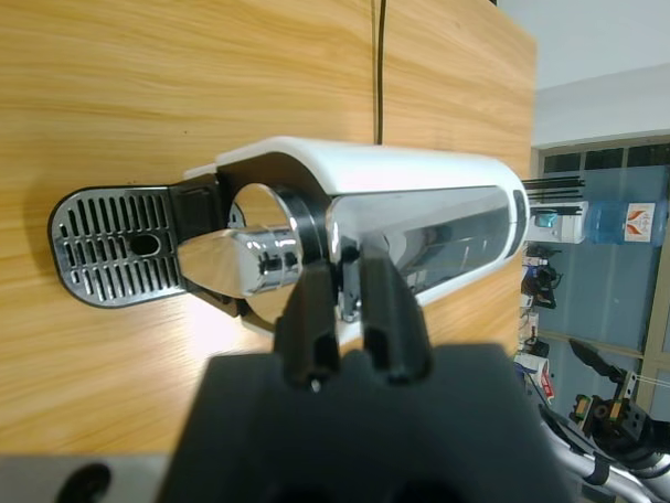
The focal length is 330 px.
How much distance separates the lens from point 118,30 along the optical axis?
25.0 cm

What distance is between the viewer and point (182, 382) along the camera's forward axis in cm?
29.9

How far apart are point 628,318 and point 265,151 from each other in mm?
3101

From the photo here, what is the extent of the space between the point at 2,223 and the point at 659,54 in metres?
2.04

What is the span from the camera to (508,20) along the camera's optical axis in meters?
0.70

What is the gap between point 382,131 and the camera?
17.99 inches

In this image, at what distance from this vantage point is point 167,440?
0.959 ft

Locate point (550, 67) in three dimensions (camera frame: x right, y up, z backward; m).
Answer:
(0.995, 0.848, -1.534)

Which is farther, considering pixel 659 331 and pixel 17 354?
pixel 659 331

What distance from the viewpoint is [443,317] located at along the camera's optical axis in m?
0.63

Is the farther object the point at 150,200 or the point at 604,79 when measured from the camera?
the point at 604,79

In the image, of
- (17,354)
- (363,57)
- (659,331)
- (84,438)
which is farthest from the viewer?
(659,331)

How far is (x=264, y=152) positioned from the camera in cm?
15.0

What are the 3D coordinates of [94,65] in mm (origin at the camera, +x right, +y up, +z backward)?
(-170, 131, -242)

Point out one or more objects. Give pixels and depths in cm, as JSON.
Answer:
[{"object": "grille", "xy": [121, 244], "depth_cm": 23.9}, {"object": "chrome lever", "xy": [255, 260], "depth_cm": 13.2}]

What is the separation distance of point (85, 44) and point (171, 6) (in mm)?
76

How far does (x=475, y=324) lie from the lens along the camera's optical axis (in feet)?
2.45

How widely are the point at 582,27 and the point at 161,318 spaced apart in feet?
6.57
